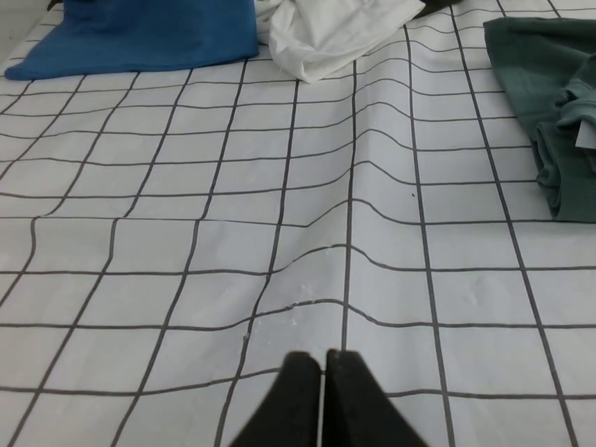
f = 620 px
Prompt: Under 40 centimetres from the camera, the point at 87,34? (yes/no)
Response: no

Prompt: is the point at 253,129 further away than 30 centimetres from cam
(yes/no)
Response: yes

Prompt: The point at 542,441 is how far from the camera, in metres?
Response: 0.243

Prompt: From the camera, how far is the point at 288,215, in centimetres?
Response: 37.2

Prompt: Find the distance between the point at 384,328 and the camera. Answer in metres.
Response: 0.293

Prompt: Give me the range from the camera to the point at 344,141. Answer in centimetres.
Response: 42.8

